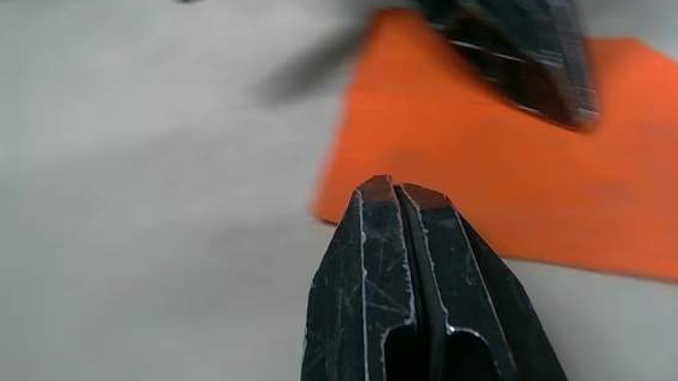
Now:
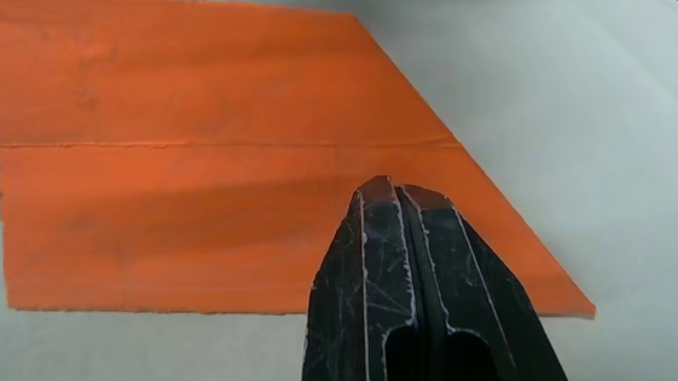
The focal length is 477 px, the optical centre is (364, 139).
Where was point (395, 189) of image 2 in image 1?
on the gripper
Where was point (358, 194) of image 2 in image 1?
on the gripper
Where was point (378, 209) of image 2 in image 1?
on the gripper
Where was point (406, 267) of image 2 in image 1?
on the gripper
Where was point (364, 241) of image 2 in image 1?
on the gripper
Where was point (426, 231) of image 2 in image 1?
on the gripper
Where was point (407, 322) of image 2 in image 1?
on the gripper
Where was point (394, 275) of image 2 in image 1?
on the gripper
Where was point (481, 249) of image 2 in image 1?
on the gripper
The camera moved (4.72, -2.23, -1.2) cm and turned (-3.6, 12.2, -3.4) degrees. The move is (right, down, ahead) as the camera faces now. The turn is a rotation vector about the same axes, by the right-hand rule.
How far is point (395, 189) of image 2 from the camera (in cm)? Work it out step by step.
In image 1: it moves with the camera, so can't triangulate
Estimated depth ~ 8.6 cm
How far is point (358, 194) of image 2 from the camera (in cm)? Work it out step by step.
In image 1: it moves with the camera, so can't triangulate
Estimated depth ~ 8.5 cm
